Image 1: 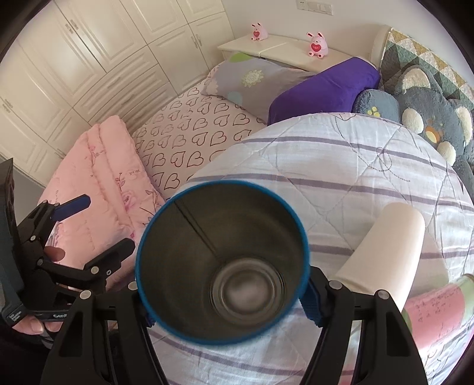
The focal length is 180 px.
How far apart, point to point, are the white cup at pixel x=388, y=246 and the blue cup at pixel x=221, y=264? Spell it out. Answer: twelve centimetres
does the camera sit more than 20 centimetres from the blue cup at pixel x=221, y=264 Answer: no
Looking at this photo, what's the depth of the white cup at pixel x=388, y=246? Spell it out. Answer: nine centimetres
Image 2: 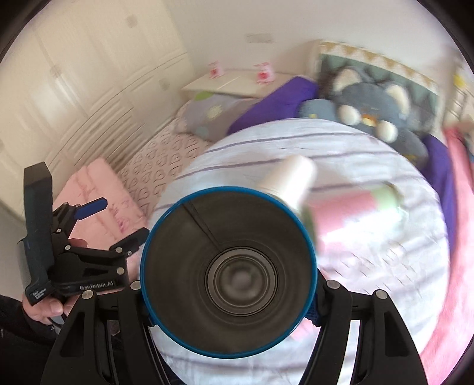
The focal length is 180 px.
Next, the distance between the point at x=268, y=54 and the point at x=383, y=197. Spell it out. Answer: one hundred thirty-four centimetres
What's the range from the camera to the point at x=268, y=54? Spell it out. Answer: ninety-eight centimetres
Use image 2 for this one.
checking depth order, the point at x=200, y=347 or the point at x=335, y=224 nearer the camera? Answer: the point at x=200, y=347
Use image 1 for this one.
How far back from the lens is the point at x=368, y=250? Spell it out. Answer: ten centimetres
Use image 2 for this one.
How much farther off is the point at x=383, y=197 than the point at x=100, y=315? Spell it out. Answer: eleven centimetres
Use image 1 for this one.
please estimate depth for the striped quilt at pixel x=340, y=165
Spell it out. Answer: eighteen centimetres
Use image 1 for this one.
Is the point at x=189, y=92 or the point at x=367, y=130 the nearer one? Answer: the point at x=367, y=130
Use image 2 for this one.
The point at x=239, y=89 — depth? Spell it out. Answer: one hundred six centimetres
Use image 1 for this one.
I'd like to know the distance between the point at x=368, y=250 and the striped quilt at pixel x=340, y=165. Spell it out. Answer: eleven centimetres
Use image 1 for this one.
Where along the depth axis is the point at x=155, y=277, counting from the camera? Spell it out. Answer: nine centimetres
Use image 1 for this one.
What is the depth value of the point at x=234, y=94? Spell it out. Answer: eighty-seven centimetres
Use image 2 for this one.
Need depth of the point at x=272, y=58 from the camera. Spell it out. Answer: ninety-nine centimetres
